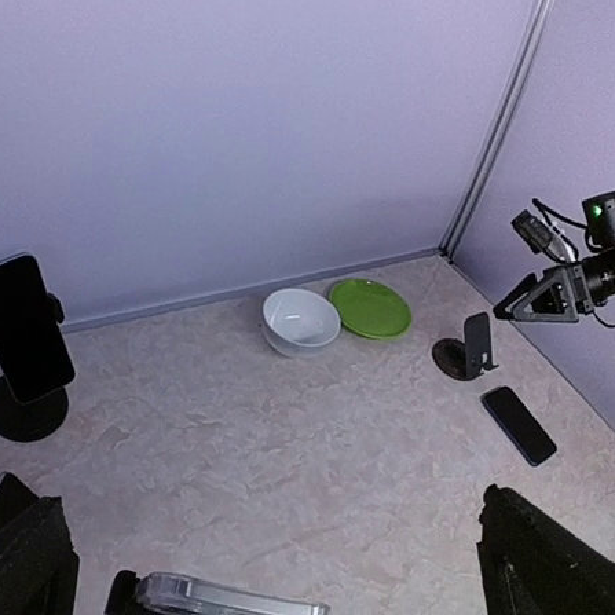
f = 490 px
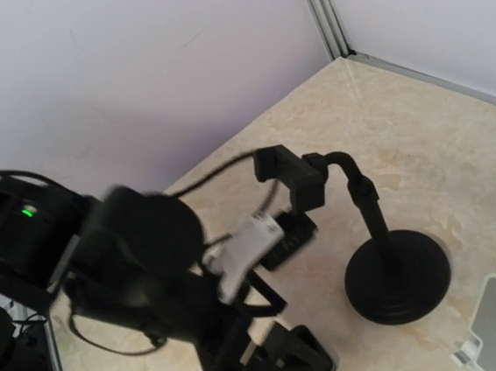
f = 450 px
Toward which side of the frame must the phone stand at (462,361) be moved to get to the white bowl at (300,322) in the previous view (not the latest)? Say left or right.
left
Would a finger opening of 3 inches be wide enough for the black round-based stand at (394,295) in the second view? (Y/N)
N
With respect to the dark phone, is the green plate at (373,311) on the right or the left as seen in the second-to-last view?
right
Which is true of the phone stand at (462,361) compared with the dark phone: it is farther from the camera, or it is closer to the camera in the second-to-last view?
farther
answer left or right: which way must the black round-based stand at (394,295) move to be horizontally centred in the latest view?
left
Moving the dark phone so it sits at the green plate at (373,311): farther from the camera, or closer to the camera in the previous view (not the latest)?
farther
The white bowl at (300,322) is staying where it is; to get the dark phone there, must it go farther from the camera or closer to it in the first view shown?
farther
